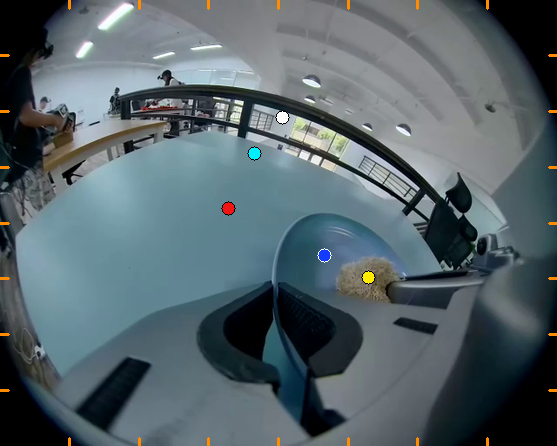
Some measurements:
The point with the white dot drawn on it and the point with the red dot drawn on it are 684 cm apart.
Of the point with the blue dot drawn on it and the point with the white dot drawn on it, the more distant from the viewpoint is the point with the white dot drawn on it.
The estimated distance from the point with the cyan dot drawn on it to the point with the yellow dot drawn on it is 46 cm.
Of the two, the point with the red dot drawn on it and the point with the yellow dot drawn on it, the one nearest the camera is the point with the yellow dot drawn on it.
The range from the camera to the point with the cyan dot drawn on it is 43 cm.
